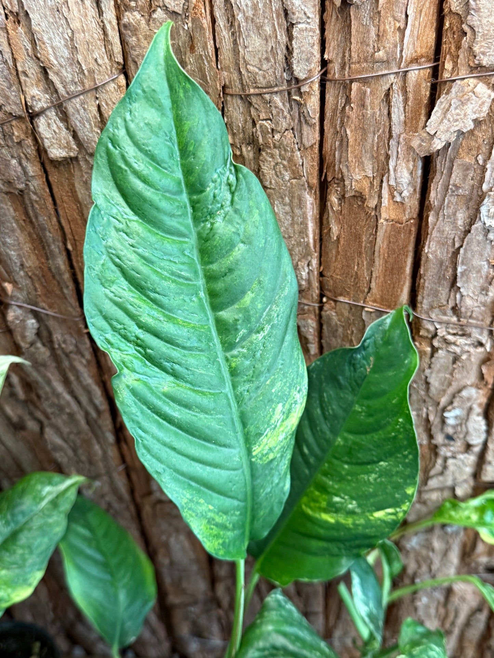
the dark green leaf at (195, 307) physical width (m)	0.10
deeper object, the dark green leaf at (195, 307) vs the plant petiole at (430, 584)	plant petiole
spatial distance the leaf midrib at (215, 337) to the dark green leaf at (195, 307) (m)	0.02
